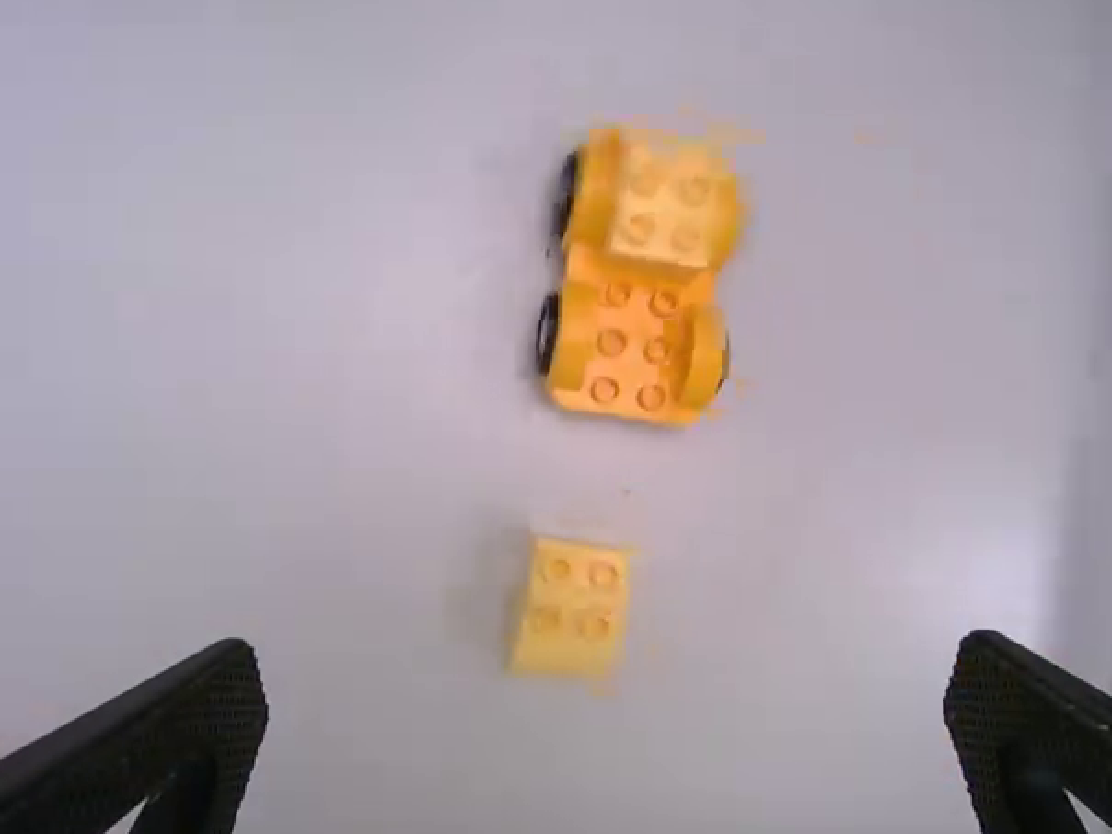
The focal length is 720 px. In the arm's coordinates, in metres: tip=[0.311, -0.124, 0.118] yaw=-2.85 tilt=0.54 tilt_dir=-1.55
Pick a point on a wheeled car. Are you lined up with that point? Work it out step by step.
Wheeled car: at (636, 319)
Where the gripper would land: (539, 549)
Gap right in the picture ~ 0.031 m
Gap up in the picture ~ 0.074 m
Picture right, in the arm's axes = (cos(yaw), sin(yaw)) = (cos(-2.85), sin(-2.85)) = (-0.958, -0.287)
Picture up, in the arm's axes = (-sin(yaw), cos(yaw)) = (0.287, -0.958)
Move = gap right * picture right + gap up * picture up = 0.031 * (-0.958, -0.287) + 0.074 * (0.287, -0.958) = (-0.008, -0.080) m
New position = tip + move = (0.311, -0.124) + (-0.008, -0.080) = (0.303, -0.204) m
Distance to move = sqrt((-0.008)**2 + (-0.080)**2) = 0.080 m
Lined up (within 0.02 m)? 0.080 >= 0.02, so no
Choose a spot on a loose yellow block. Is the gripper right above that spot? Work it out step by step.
Loose yellow block: at (575, 608)
Where the gripper would land: (539, 549)
Gap right in the picture ~ 0.011 m
Gap up in the picture ~ -0.019 m
Picture right, in the arm's axes = (cos(yaw), sin(yaw)) = (cos(-2.85), sin(-2.85)) = (-0.958, -0.287)
Picture up, in the arm's axes = (-sin(yaw), cos(yaw)) = (0.287, -0.958)
Move = gap right * picture right + gap up * picture up = 0.011 * (-0.958, -0.287) + (-0.019) * (0.287, -0.958) = (-0.016, 0.015) m
New position = tip + move = (0.311, -0.124) + (-0.016, 0.015) = (0.295, -0.109) m
Distance to move = sqrt((-0.016)**2 + 0.015**2) = 0.022 m
Lined up (within 0.02 m)? 0.022 >= 0.02, so no
